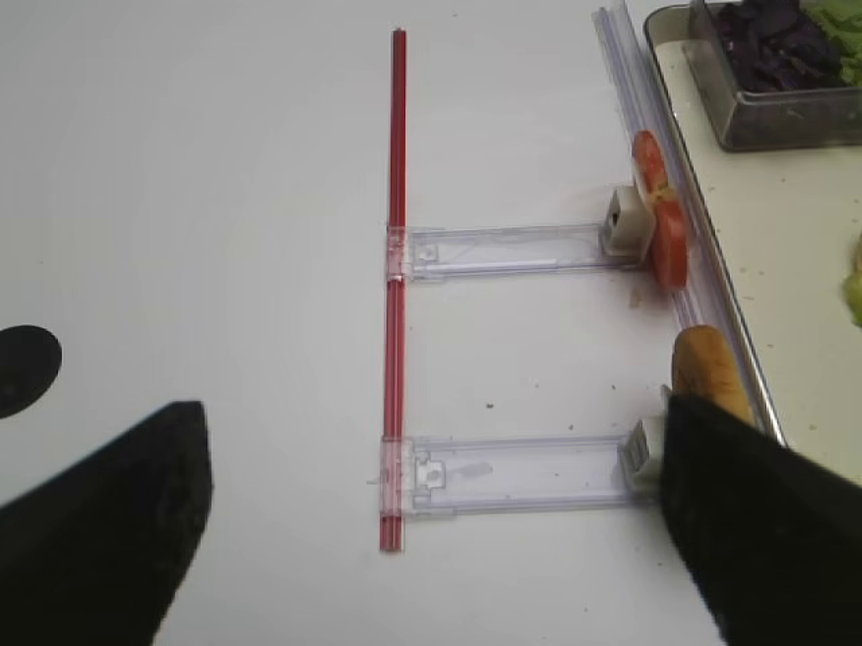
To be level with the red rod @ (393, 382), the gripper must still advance 21 cm.
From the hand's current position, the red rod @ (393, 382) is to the left.
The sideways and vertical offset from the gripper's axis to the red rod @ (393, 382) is 2 cm to the left and 11 cm down.
